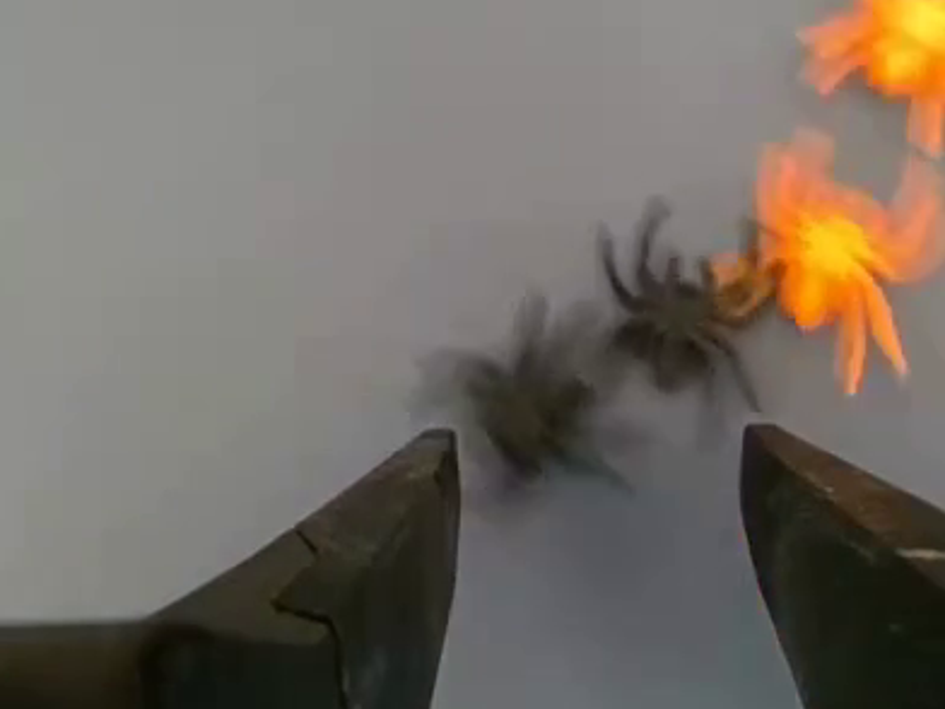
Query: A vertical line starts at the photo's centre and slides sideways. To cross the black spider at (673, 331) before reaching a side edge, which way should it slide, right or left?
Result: right
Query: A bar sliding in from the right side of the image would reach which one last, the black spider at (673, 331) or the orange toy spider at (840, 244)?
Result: the black spider
